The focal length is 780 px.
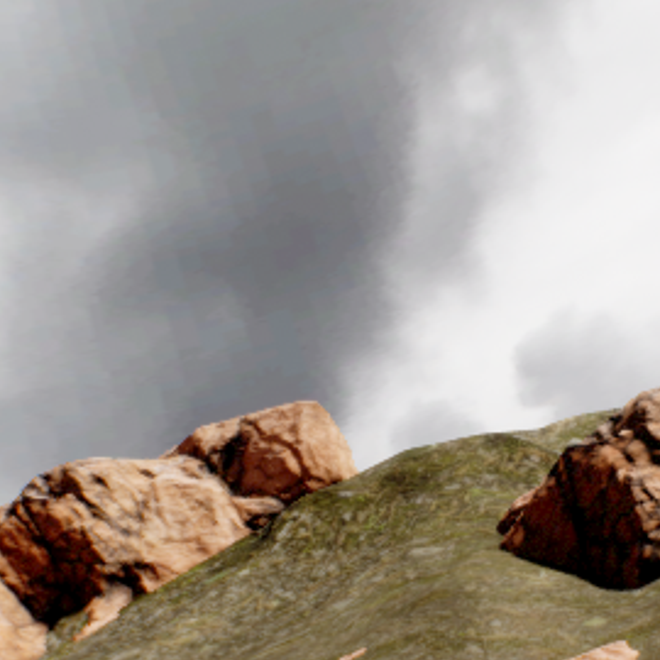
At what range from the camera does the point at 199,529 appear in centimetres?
5126

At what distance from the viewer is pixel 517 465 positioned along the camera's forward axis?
43.0 meters

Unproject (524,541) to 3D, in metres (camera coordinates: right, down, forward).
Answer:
(6.95, 7.69, 26.50)

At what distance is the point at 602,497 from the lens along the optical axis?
2345 centimetres

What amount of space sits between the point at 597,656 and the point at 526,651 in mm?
2161

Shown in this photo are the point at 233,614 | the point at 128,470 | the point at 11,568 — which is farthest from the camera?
the point at 128,470

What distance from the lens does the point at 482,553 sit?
27418mm

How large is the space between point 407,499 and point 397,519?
240cm

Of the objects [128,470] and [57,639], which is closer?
[57,639]

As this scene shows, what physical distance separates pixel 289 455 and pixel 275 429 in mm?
2795

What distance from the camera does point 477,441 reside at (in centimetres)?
4779

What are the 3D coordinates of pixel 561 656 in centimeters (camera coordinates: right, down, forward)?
(506, 726, 1586)

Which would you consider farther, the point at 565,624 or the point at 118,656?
the point at 118,656

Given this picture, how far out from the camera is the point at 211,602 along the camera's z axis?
3809cm

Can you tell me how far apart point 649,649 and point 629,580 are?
5.52 meters

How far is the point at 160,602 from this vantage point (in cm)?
4302

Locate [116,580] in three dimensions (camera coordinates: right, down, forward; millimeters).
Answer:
(-12832, 15738, 48741)

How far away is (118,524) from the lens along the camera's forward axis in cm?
5134

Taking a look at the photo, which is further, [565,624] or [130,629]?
[130,629]

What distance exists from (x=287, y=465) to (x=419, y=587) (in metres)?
31.0

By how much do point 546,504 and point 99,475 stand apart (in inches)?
1409

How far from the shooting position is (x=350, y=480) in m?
51.8

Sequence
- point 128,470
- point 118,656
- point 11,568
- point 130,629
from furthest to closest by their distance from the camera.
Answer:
point 128,470
point 11,568
point 130,629
point 118,656
